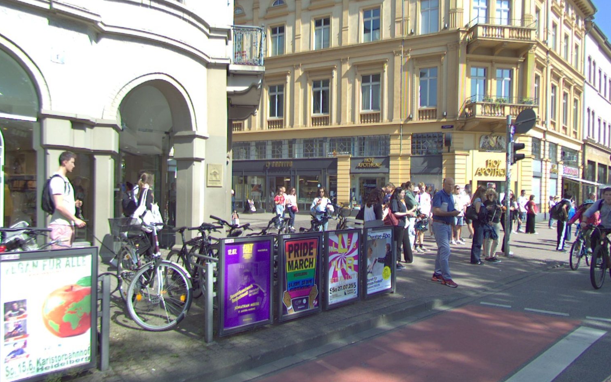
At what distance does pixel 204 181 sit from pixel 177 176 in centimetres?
66

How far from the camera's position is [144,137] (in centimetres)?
1285

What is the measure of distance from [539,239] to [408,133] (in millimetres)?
11428

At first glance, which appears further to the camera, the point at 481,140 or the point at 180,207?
the point at 481,140

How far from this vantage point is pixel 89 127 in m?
7.55

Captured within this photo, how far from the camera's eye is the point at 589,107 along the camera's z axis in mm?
34074

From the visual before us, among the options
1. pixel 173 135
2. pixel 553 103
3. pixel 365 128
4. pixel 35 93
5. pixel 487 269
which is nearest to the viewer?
pixel 35 93

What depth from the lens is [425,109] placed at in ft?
81.5

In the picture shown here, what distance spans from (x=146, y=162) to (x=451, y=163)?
57.3 feet

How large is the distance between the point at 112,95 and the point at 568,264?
1094cm

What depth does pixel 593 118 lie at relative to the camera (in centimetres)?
3525

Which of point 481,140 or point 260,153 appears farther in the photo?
point 260,153

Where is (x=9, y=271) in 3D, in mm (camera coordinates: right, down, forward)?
(-4982, 1302, 6454)

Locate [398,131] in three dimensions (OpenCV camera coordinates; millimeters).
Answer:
(5628, -3524, 25178)

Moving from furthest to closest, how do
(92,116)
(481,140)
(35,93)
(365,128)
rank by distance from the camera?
(365,128) > (481,140) > (92,116) > (35,93)

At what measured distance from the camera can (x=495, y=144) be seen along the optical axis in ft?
80.2

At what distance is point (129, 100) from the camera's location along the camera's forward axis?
9.30m

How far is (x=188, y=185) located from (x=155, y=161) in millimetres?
6677

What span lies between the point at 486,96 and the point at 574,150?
15.6 m

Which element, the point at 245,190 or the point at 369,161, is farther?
the point at 245,190

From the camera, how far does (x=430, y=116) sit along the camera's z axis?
81.3 feet

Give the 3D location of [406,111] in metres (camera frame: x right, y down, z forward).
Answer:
(6.09, -4.66, 25.04)

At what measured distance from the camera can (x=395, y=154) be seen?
2510 centimetres
